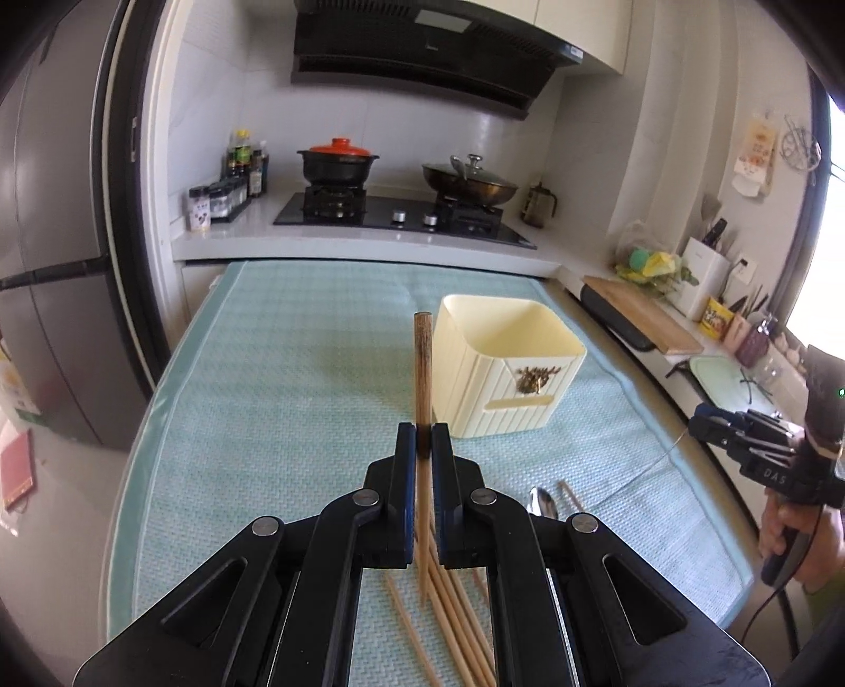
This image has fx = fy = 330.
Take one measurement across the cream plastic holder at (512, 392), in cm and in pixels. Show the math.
True size ≈ 17.3 cm
Opposite edges: (509, 298), (509, 432)
Size in the image = 432 − 298 = 134 px
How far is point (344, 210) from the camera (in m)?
0.850
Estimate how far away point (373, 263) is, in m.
0.723
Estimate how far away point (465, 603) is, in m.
0.215
